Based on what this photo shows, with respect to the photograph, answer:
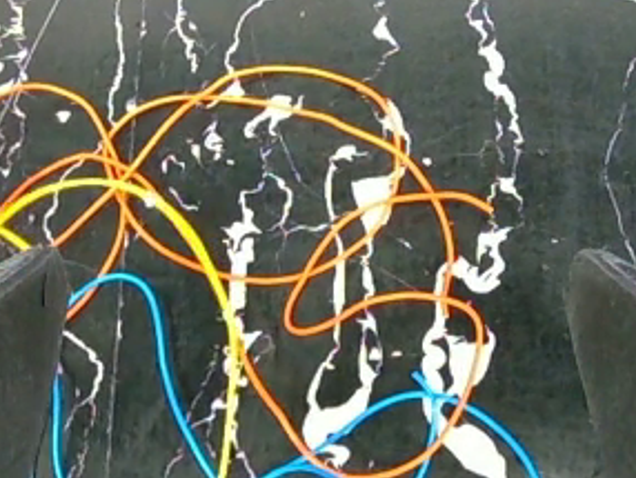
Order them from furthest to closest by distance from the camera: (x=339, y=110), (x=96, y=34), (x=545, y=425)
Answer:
1. (x=96, y=34)
2. (x=339, y=110)
3. (x=545, y=425)

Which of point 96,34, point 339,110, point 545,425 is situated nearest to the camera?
point 545,425

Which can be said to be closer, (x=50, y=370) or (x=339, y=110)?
(x=50, y=370)

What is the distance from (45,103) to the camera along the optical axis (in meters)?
0.327

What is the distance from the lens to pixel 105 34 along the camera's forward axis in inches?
12.91

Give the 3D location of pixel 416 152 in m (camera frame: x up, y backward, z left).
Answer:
(0.030, -0.301, -0.034)

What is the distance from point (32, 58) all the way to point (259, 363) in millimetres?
147

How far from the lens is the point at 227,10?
0.321 m

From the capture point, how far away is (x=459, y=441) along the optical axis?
0.284 metres

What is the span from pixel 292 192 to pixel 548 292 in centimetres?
9.3

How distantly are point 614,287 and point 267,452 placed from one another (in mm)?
187

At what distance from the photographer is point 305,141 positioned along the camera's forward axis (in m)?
0.308

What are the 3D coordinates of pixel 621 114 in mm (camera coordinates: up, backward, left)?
(42, -291, -103)

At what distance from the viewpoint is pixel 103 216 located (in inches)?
12.43

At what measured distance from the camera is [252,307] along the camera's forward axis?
302 mm

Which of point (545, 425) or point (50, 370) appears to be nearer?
point (50, 370)

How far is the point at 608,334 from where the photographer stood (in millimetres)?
130

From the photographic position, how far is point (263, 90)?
12.35 inches

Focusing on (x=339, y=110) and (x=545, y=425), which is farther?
(x=339, y=110)

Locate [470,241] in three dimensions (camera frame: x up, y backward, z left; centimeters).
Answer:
(0.0, -29.3, -5.1)

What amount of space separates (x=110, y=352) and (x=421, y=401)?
108 millimetres

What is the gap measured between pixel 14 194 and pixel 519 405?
0.637ft

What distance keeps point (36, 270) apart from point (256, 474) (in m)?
0.174
